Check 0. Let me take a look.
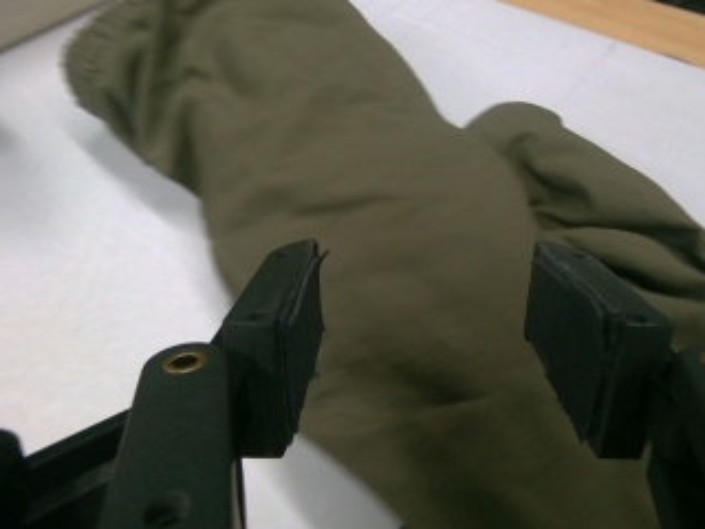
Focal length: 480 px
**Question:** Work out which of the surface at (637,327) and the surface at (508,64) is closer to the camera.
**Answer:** surface at (637,327)

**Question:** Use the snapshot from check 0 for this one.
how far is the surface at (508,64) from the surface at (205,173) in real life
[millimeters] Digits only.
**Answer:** 195

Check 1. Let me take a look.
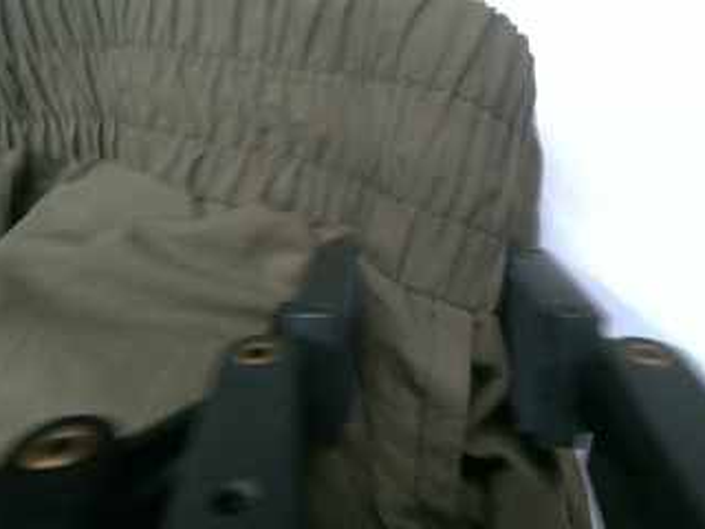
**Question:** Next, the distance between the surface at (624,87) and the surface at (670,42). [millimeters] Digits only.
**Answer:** 23

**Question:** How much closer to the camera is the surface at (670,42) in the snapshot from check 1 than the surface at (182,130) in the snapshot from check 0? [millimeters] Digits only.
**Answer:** 100

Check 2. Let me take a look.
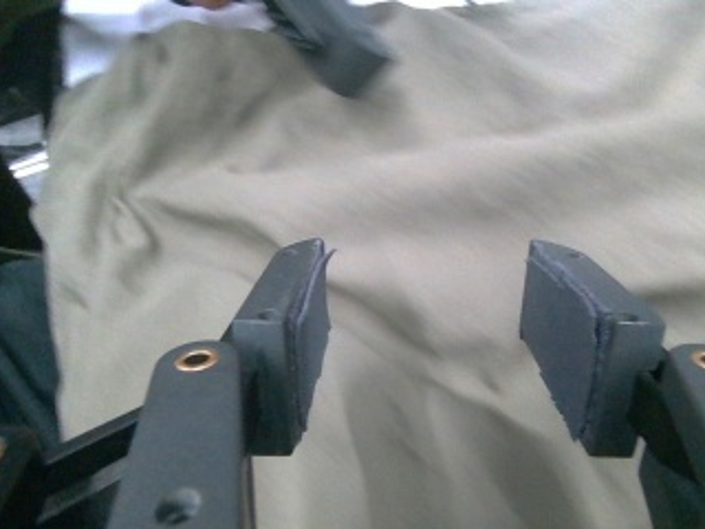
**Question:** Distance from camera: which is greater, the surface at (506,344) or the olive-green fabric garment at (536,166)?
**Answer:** olive-green fabric garment at (536,166)

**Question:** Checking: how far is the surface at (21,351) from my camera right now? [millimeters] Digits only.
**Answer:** 274

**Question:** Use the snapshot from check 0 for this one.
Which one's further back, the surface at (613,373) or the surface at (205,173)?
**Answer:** surface at (205,173)

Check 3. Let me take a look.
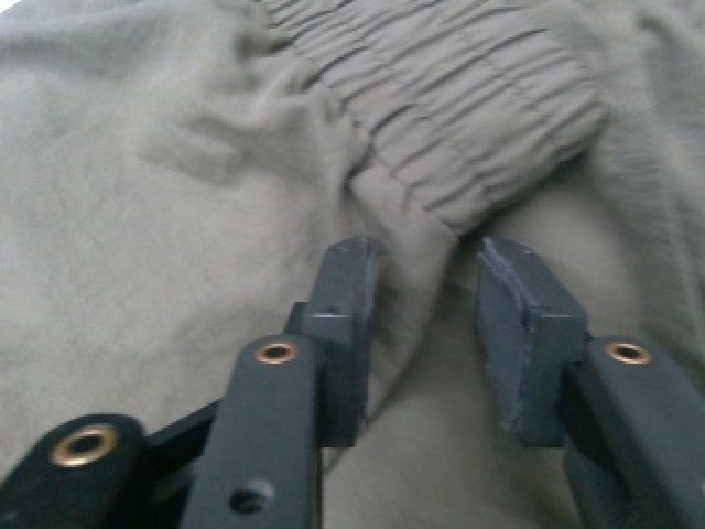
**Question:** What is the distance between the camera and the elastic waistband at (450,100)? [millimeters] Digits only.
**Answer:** 116

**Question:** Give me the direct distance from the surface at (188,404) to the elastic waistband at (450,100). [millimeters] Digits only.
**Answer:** 98

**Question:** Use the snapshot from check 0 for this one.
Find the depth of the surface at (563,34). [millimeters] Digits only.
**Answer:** 306

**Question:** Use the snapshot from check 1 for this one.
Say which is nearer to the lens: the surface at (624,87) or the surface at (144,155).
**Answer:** surface at (624,87)

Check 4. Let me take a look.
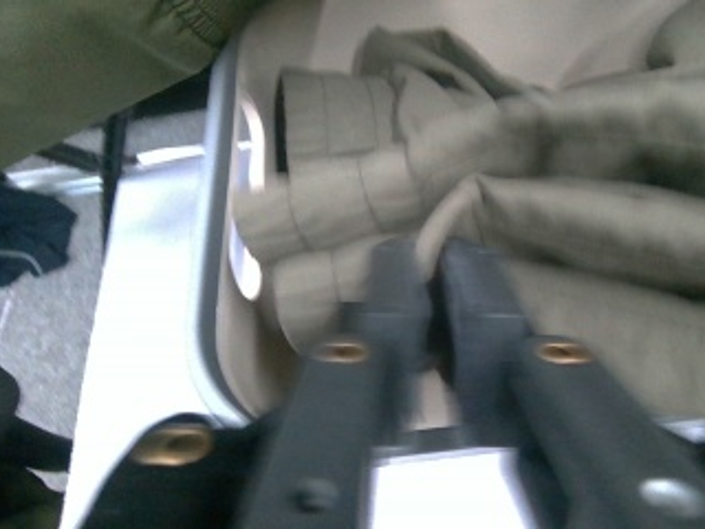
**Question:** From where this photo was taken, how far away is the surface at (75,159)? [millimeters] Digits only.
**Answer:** 1149

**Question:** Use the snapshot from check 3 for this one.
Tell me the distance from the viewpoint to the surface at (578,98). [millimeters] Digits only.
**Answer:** 109

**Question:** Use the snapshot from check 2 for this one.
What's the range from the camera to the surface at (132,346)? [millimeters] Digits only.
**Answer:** 171

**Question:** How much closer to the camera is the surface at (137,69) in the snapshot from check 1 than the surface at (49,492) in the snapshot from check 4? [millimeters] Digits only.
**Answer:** 157

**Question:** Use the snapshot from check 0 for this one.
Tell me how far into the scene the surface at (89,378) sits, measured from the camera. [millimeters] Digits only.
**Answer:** 204

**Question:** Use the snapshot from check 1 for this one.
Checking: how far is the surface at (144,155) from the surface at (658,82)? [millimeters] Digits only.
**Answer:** 178

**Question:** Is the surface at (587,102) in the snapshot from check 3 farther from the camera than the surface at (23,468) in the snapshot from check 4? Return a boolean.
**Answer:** False

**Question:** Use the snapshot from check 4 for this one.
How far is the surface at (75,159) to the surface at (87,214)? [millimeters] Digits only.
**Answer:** 128

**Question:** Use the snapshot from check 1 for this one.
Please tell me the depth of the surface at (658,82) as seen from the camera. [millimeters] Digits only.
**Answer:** 141

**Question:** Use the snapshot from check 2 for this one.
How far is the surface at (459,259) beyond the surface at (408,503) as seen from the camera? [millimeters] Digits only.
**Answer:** 36

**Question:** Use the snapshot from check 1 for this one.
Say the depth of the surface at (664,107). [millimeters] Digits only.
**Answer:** 137

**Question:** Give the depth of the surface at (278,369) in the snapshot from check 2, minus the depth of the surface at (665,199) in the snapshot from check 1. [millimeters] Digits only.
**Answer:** -51

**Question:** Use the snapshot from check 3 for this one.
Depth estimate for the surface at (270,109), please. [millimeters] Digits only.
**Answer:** 137

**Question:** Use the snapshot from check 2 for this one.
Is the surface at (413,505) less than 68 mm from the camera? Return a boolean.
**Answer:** False

